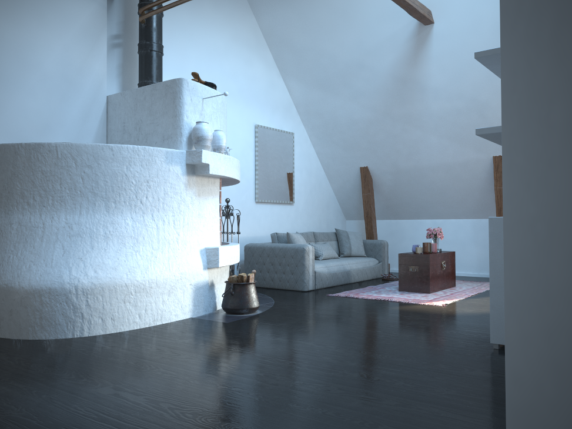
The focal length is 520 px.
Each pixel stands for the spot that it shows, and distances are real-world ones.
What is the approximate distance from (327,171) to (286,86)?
5.75ft

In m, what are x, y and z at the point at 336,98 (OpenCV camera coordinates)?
(0.81, -1.85, 8.31)

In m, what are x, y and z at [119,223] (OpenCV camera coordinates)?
(-1.45, 0.08, 4.54)

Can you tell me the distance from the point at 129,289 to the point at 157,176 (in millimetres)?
1075

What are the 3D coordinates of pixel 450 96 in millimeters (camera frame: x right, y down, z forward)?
(2329, -1668, 7369)

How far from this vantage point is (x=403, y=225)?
9372 mm

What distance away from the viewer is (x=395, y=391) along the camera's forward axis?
2.72 meters

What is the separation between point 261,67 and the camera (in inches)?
321

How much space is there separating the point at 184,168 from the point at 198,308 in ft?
4.45

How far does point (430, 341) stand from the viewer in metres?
3.87

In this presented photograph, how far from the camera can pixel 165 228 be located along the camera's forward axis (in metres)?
4.79

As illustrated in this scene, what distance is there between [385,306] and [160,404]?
3.43 metres

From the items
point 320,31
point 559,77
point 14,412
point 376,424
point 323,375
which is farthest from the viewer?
point 320,31

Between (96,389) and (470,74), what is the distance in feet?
20.3

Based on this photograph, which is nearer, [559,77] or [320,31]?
[559,77]

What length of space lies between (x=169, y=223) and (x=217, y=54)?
3.45 metres

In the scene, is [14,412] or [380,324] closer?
[14,412]

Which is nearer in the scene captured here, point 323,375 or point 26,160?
point 323,375

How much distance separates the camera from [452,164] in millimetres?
8098

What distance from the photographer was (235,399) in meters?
2.61

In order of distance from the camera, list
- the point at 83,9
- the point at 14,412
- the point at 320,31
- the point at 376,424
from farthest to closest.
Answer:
the point at 320,31, the point at 83,9, the point at 14,412, the point at 376,424

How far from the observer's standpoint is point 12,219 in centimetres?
443

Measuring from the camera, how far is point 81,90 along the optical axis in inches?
216
